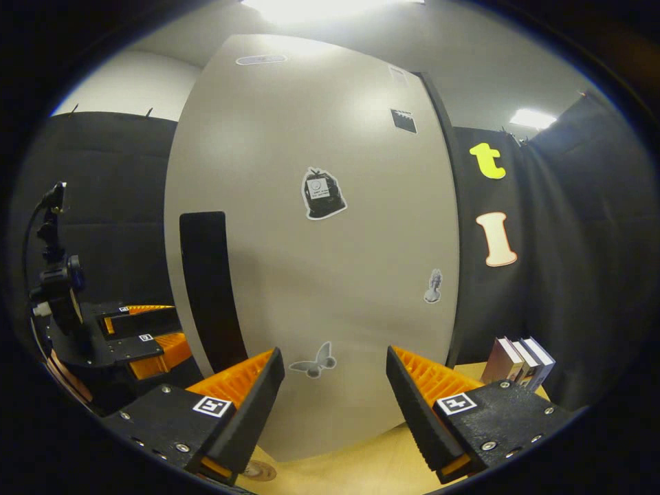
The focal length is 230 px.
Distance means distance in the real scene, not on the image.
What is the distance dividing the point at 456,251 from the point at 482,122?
1.47 metres

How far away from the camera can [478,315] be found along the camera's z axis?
2.381 feet

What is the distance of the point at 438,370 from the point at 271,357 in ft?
0.36

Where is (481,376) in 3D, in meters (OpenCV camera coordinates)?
(0.460, 0.441, 0.425)

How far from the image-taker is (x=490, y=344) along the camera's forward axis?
2.174 ft

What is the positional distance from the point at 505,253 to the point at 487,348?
19.30 inches

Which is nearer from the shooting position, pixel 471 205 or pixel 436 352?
pixel 436 352

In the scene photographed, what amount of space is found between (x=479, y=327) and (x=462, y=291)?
67.4 centimetres

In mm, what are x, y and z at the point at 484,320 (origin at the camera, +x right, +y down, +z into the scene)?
(658, 347, 710)

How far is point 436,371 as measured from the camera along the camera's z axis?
93 millimetres

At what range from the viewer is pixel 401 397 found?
0.10 meters

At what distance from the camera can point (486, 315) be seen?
71.2cm

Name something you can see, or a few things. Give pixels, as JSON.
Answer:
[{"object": "wooden table", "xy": [367, 467]}, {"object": "handle", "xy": [208, 289]}]

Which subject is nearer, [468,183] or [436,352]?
[436,352]

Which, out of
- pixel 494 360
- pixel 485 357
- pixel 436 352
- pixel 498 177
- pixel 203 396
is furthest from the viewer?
pixel 498 177

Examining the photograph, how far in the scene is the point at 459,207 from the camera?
284mm

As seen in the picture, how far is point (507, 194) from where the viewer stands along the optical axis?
0.82 metres

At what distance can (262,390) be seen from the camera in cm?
9.1
